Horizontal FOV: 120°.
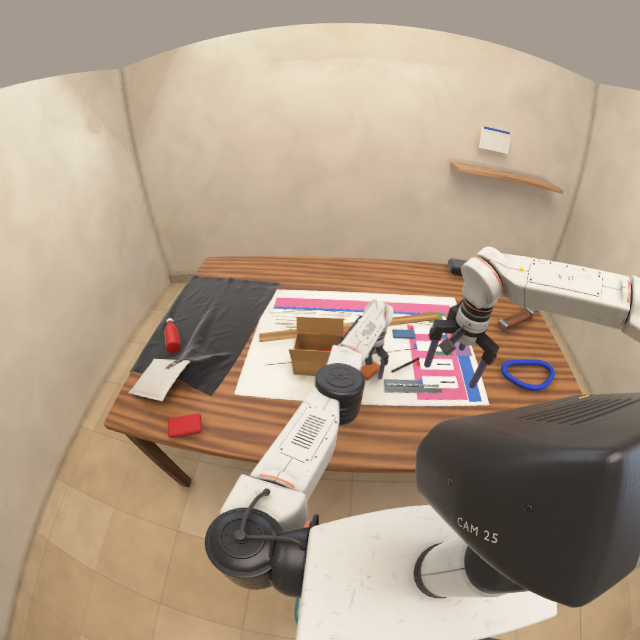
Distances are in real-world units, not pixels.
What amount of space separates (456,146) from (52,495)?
12.517 ft

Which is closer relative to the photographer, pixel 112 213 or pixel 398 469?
pixel 398 469

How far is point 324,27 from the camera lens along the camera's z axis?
55.41 inches

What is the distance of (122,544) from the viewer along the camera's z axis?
1.12 meters

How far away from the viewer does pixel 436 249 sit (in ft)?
8.21

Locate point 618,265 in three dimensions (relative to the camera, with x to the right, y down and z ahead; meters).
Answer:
(2.207, -0.403, 1.463)

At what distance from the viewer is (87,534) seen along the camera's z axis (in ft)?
3.65

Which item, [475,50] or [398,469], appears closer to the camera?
[398,469]

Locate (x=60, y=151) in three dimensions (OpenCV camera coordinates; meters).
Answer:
(-1.736, -1.127, 1.293)

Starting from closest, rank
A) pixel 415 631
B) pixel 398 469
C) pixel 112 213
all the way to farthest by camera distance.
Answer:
pixel 415 631 < pixel 398 469 < pixel 112 213

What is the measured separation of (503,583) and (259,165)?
2.54 metres

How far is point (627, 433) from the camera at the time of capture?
0.06 meters

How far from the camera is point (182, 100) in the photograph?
179.7 centimetres

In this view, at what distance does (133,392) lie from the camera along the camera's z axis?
1056mm

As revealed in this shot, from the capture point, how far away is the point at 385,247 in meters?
2.56

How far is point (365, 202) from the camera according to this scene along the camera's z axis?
2305 millimetres

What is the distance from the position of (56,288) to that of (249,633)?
2.29 metres

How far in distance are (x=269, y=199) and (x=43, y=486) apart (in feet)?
9.14

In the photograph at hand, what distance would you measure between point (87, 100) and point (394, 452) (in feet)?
9.36

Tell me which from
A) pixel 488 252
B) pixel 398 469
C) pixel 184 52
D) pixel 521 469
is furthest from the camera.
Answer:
pixel 184 52

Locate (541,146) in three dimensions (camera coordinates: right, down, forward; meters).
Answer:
(1.778, -1.393, 1.717)

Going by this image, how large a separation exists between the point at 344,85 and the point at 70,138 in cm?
197.1

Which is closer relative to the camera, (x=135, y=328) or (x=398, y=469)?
(x=398, y=469)
